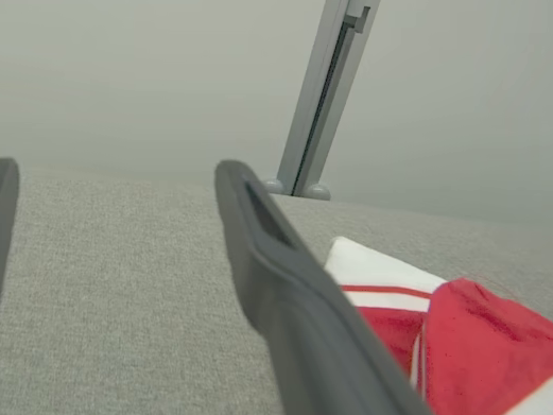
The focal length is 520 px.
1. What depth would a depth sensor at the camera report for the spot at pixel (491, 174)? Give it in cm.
Maybe 86.2 centimeters.
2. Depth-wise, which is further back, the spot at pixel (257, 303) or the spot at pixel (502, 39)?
The spot at pixel (502, 39) sits farther back.
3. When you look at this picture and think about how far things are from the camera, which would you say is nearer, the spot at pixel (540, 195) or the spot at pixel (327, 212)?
That would be the spot at pixel (327, 212).
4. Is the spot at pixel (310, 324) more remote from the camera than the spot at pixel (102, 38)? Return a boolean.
false
